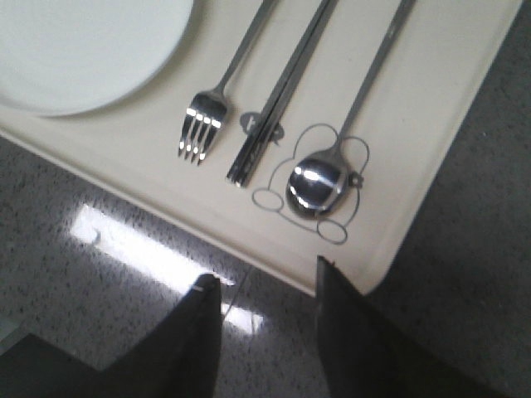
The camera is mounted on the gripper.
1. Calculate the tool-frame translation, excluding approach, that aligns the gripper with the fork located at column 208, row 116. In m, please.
0.040 meters left; 0.022 meters up.
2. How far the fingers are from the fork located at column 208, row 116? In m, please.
0.175 meters.
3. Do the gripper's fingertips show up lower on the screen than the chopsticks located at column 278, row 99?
Yes.
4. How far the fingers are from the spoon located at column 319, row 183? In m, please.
0.149 meters.
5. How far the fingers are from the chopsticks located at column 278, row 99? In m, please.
0.184 meters.
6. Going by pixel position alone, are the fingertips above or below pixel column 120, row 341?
Above.
